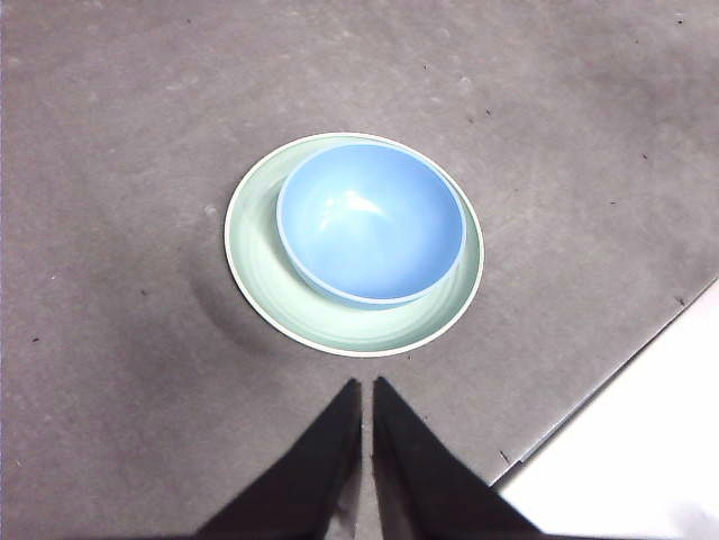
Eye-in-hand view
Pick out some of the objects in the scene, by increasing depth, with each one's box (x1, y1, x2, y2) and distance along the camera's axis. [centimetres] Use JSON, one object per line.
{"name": "light green plate", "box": [225, 133, 483, 357], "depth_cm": 37.9}
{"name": "blue bowl", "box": [276, 143, 466, 308], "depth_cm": 41.7}

